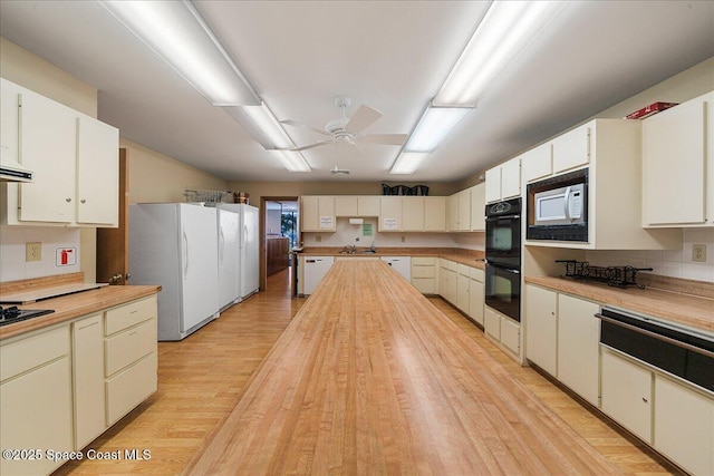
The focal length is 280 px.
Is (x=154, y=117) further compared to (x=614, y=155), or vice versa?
(x=154, y=117)

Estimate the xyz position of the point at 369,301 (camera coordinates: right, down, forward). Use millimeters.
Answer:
(77, 383, 1705)

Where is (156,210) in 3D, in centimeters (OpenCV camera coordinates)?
(-255, -36, 361)

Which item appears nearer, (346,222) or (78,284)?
(78,284)

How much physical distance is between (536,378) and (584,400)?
432mm

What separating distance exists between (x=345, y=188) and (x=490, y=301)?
424 centimetres

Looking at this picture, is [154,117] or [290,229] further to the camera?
[290,229]

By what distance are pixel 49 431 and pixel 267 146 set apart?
316 cm

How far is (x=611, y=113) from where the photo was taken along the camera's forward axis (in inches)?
107

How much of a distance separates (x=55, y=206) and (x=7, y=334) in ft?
3.10

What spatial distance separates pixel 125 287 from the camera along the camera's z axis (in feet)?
7.55

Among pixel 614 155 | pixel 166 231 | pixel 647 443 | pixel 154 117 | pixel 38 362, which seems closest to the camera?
pixel 38 362

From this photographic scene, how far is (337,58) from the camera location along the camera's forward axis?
80.2 inches

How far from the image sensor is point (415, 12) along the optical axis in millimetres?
1627

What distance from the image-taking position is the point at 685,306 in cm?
174

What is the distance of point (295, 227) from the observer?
12859mm

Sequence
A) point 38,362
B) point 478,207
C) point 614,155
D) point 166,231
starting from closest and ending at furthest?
point 38,362 → point 614,155 → point 166,231 → point 478,207

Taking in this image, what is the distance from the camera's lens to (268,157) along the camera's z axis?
4.59 m

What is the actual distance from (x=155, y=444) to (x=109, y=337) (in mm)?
783

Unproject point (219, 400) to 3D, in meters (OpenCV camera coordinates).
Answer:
(-1.15, 1.36, 2.38)

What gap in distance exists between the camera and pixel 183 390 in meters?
2.51

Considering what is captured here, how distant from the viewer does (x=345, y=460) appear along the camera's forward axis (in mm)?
516

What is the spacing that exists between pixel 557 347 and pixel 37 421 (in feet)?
11.7
